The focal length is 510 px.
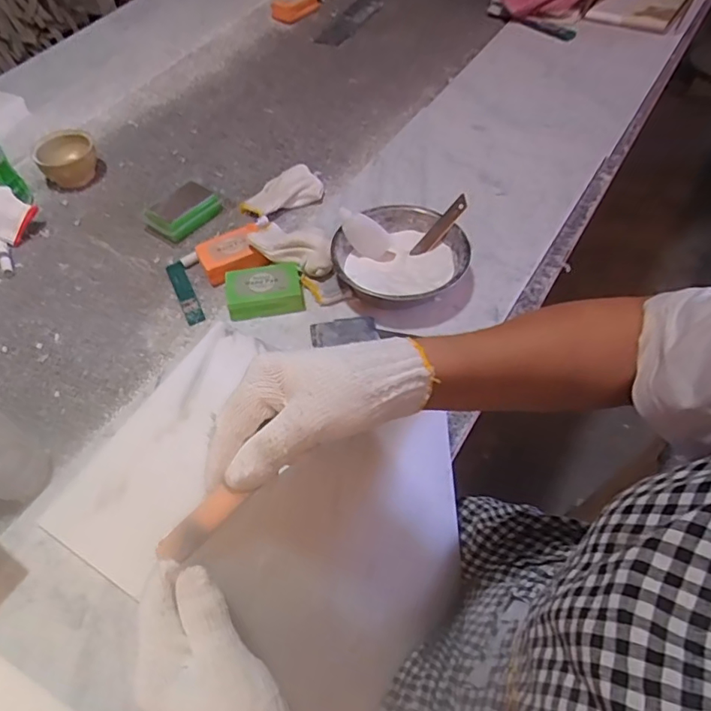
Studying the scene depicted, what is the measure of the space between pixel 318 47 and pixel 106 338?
831mm

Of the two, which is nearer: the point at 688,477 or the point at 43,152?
the point at 688,477

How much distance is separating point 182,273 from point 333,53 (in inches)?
26.42

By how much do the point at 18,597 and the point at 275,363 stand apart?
0.362m

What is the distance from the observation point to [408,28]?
3.879 feet

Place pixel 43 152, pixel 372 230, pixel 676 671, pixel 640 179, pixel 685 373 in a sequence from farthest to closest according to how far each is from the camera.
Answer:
pixel 640 179
pixel 43 152
pixel 372 230
pixel 685 373
pixel 676 671

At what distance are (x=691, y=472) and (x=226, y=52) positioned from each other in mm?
1164

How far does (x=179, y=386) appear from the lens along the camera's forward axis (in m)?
0.566

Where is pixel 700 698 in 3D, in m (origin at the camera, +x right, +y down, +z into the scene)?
(0.124, 0.126, 0.194)

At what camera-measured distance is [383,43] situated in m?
1.135

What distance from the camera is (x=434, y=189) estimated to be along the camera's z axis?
0.811 m

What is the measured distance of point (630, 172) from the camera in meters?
1.847

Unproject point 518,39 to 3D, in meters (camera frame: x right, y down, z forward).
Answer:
(0.298, -0.598, 1.083)

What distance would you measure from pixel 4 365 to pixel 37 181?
0.391m

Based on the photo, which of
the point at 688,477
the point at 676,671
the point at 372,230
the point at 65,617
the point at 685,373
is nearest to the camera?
the point at 676,671

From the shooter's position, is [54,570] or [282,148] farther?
[282,148]

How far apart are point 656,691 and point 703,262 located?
2.043 m

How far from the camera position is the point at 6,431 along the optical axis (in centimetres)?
44.3

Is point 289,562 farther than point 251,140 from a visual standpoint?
No

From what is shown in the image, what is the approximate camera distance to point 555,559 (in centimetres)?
52.4

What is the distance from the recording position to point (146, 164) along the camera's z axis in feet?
2.810

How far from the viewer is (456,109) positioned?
92.3 centimetres

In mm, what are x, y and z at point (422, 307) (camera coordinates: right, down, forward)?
(76, -56, 654)
